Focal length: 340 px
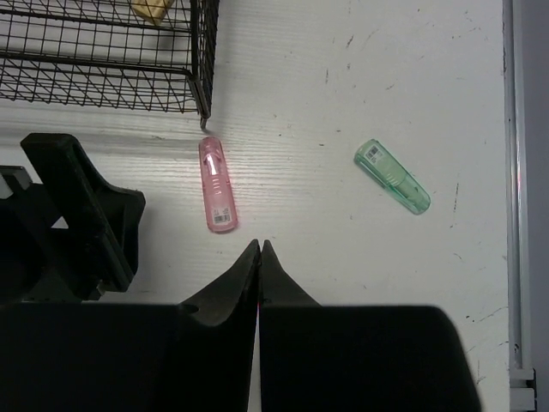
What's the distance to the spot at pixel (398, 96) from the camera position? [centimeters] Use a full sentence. Along the camera's viewing axis, the spot at pixel (398, 96) is 33.0 centimetres out.
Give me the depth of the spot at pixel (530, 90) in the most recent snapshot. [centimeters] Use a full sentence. Looking through the camera, the spot at pixel (530, 90) in the most recent snapshot is about 35.3 centimetres away.
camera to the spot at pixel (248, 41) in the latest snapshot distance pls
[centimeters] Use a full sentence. The depth of the spot at pixel (248, 41) in the latest snapshot is 32.2 centimetres.
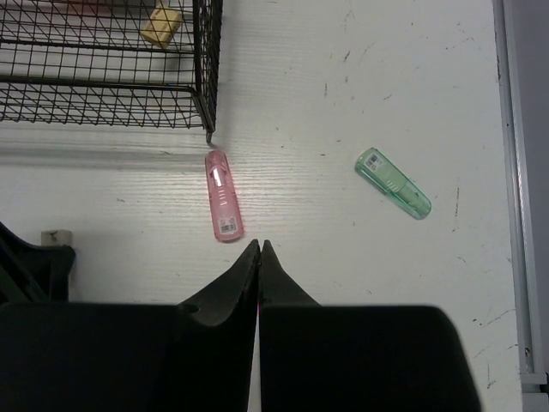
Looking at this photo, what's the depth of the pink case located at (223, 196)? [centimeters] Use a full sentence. The distance between the camera and the pink case located at (223, 196) comes out to 30.8 centimetres.
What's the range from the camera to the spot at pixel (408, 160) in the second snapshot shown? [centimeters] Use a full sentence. The spot at pixel (408, 160) in the second snapshot shown has a depth from the camera of 33.6 centimetres.
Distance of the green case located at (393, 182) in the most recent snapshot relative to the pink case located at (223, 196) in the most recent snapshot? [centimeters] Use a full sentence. From the pink case located at (223, 196) in the most recent snapshot to the green case located at (393, 182) in the most recent snapshot it is 16.0 centimetres.
